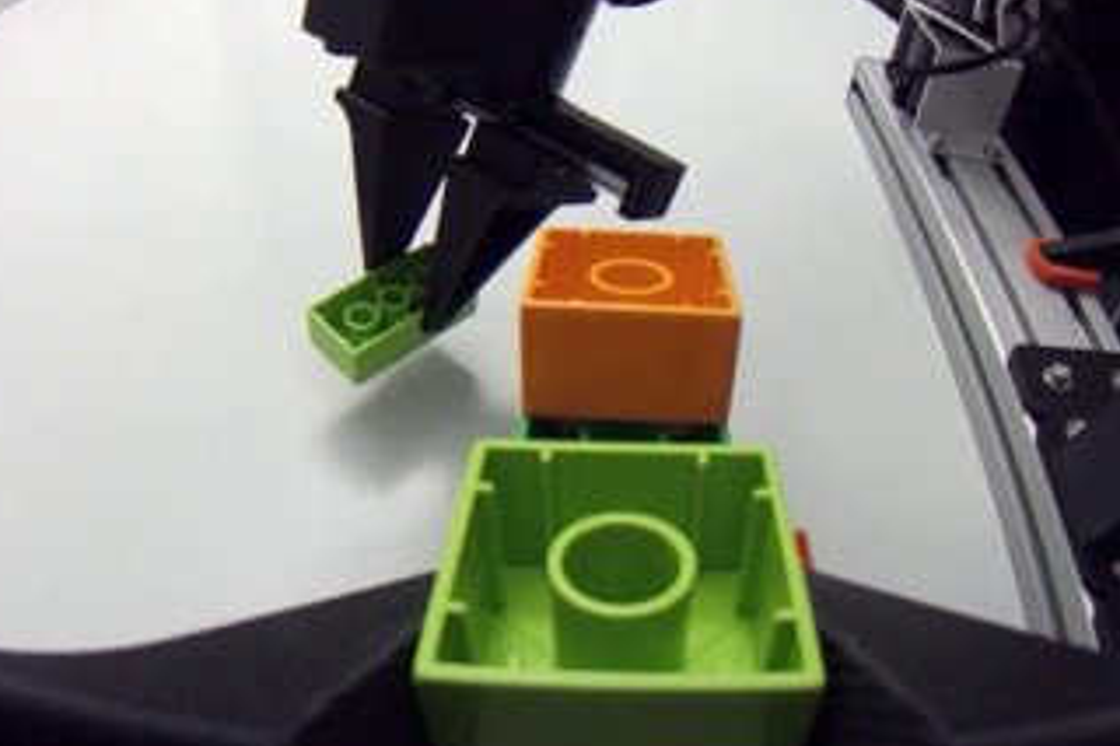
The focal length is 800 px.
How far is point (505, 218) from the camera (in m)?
0.262
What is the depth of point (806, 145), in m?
0.478
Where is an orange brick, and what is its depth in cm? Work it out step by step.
Position in the image: (628, 292)
Edge pixels: (522, 322), (735, 330)
Size in pixels = sqrt((735 - 522)^2 + (330 - 322)^2) = 213 px
Physical size ≈ 3.1 cm
Depth = focal length * physical size / size in pixels = 800 * 3.1 / 213 = 11.6 cm
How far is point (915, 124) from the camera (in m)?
0.425
